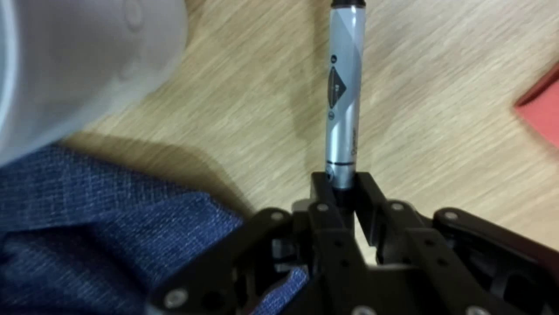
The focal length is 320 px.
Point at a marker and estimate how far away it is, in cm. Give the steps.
Position in the image: (348, 14)
Opposite edges: (328, 93), (359, 95)
Size in the image = sqrt((359 - 328)^2 + (95 - 93)^2) = 31 px
Real size ≈ 1.5 cm
Depth = focal length * real size / size in the image = 320 * 1.5 / 31 = 15.5 cm
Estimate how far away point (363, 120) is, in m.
0.192
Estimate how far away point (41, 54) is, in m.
0.063
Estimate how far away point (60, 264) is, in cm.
18.5
